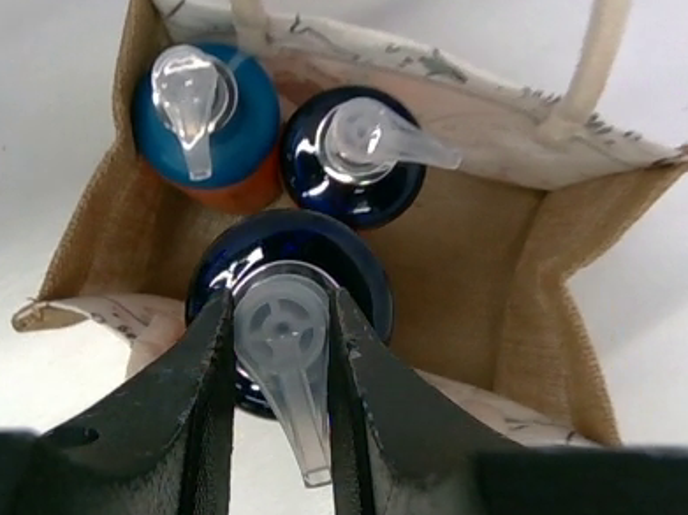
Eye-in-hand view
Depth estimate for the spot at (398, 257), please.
About 38.3cm.

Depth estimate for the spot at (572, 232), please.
About 29.0cm.

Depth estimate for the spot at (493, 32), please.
About 39.6cm.

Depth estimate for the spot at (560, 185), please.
About 34.3cm.

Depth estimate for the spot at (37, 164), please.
About 37.7cm.

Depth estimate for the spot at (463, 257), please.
About 38.5cm.

